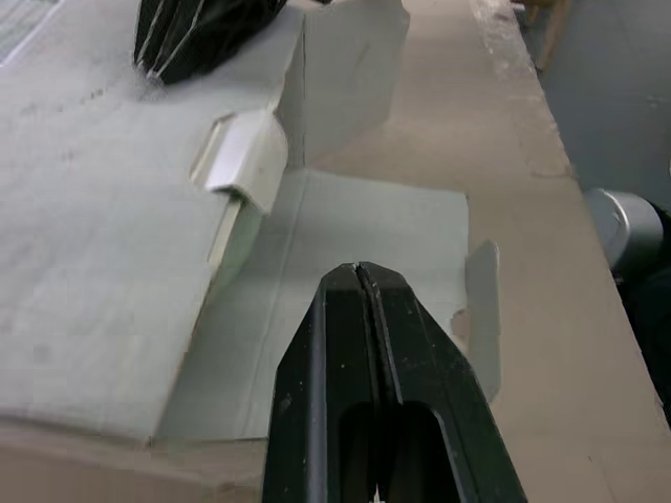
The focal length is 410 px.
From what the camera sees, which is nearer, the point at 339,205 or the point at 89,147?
the point at 89,147

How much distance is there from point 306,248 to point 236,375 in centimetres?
6.2

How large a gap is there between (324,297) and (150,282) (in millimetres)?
39

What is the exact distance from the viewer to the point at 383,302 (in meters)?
0.072

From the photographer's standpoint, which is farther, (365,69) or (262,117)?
(365,69)

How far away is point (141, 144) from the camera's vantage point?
0.366 feet

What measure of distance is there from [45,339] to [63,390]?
0.46 inches

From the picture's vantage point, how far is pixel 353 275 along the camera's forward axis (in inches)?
3.44

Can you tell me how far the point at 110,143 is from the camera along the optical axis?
4.37 inches

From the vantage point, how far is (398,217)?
19.6cm

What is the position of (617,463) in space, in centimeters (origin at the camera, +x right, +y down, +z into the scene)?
(9.6, 7.1, 14.0)

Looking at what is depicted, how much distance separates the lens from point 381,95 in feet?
0.709

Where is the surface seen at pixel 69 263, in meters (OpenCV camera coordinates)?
(-0.058, 0.002, 0.088)

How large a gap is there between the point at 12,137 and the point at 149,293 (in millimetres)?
68

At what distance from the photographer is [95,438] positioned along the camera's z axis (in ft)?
0.231

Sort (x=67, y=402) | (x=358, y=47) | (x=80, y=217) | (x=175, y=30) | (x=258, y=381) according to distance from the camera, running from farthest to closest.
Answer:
(x=358, y=47) > (x=258, y=381) > (x=175, y=30) > (x=80, y=217) > (x=67, y=402)

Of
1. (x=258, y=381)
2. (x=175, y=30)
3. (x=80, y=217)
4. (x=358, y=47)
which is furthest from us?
(x=358, y=47)

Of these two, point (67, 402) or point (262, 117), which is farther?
point (262, 117)

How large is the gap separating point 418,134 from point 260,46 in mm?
117

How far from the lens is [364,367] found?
0.061m

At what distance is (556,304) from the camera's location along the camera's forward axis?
6.83 inches

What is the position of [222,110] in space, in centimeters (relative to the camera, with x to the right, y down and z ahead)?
(-3.4, -4.3, 12.1)

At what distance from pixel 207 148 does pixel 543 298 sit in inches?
5.76
